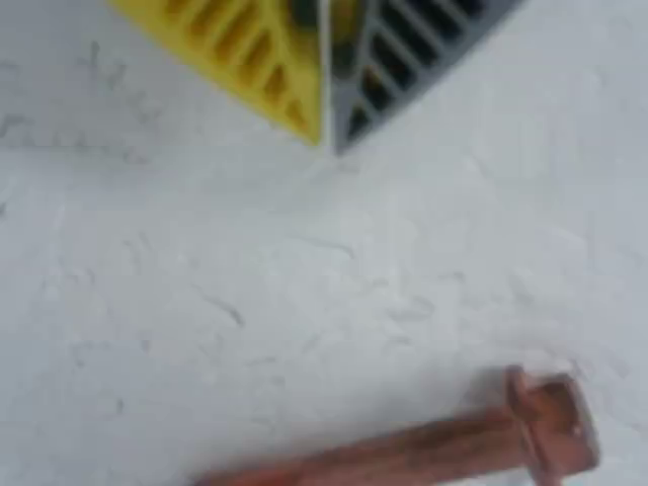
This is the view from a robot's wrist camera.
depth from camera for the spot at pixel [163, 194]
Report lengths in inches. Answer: 6.0 in
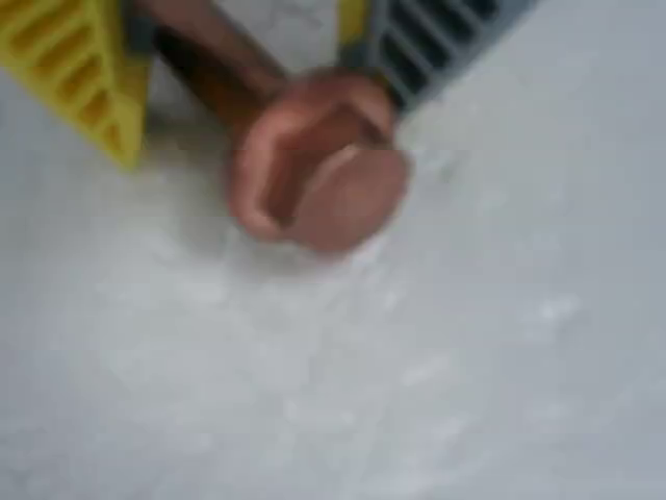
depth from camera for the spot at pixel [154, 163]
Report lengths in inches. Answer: 4.5 in
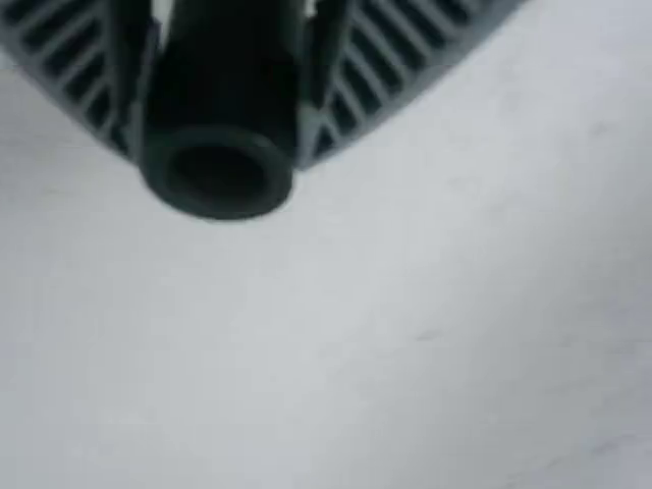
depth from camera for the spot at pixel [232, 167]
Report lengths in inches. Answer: 2.8 in
